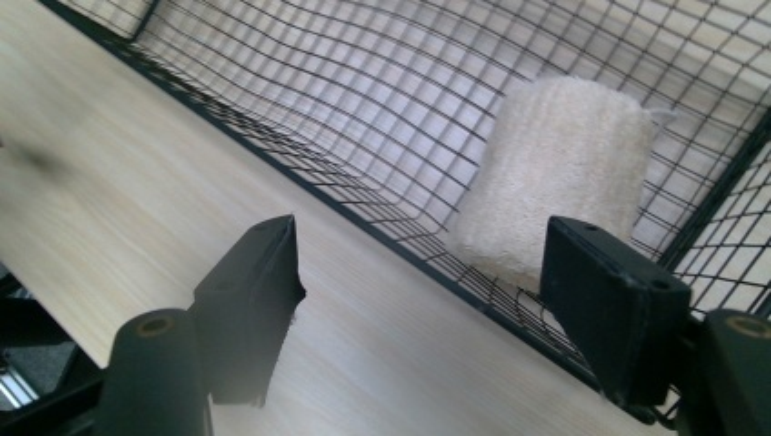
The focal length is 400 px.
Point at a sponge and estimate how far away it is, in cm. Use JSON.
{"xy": [562, 166], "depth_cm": 13.9}
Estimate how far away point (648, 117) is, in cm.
14.4
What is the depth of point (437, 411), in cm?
20.3
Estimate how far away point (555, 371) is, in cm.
18.9
